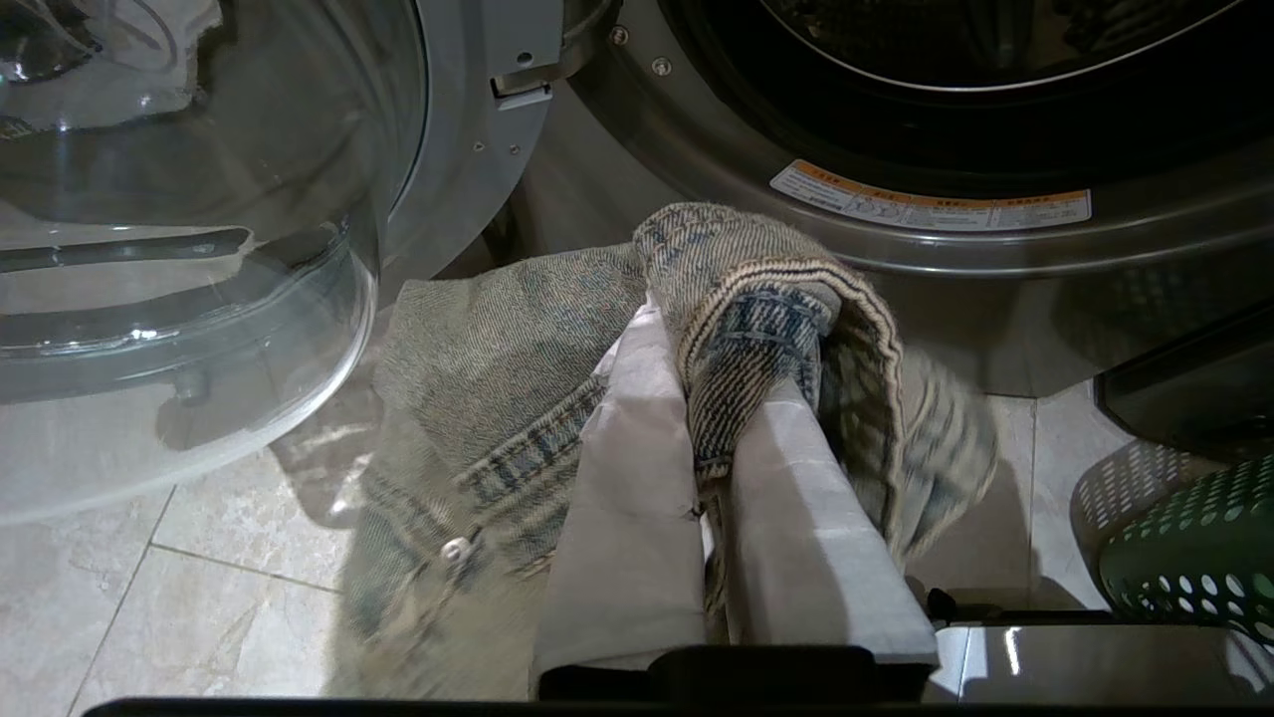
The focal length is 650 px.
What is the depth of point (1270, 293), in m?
0.528
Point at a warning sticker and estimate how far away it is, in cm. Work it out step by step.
Location: (864, 202)
Endpoints: (770, 184), (1090, 217)
Apparent size = √((1090 − 770)² + (217 − 184)²) = 322 px
Physical size ≈ 24.8 cm
Depth = focal length × physical size / apparent size = 650 × 24.8 / 322 = 50.1 cm
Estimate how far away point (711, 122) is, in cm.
48.7
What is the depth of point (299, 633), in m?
0.740
